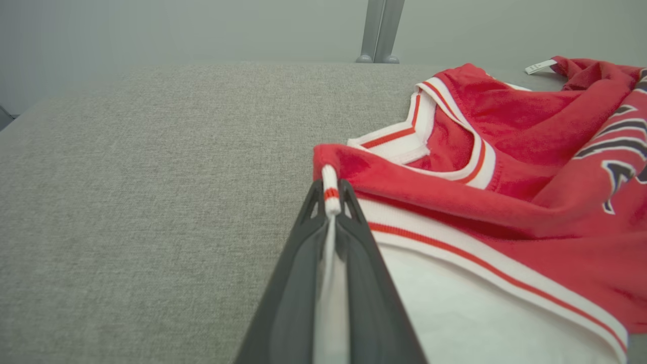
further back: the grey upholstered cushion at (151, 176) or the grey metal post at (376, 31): The grey metal post
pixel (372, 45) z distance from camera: 21.6 inches
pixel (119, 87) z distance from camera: 9.1 inches
